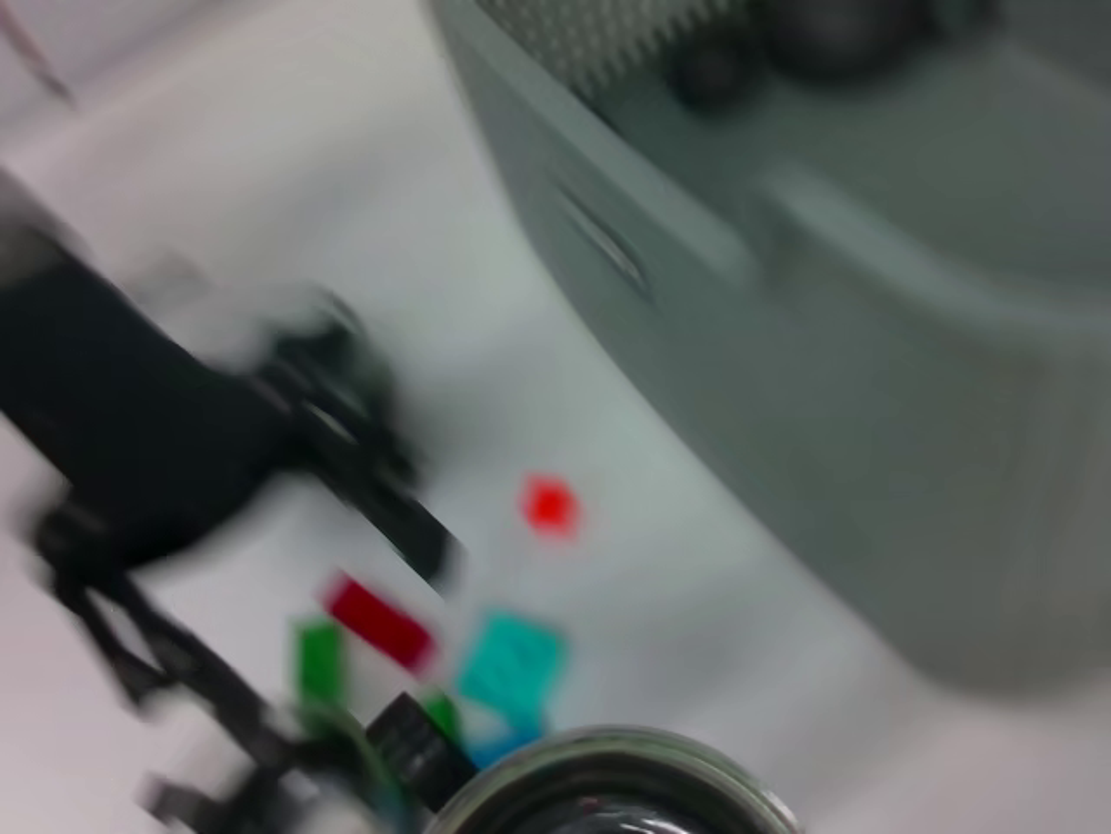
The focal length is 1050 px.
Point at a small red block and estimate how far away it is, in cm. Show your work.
Position in the image: (356, 608)
Endpoints: (331, 592), (429, 656)
Apparent size = √((429 - 331)² + (656 - 592)²) = 117 px
Physical size ≈ 4.8 cm
Distance = focal length × physical size / apparent size = 1050 × 4.8 / 117 = 43.1 cm
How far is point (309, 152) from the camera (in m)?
0.593
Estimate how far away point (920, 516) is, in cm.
26.3
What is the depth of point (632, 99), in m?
0.537
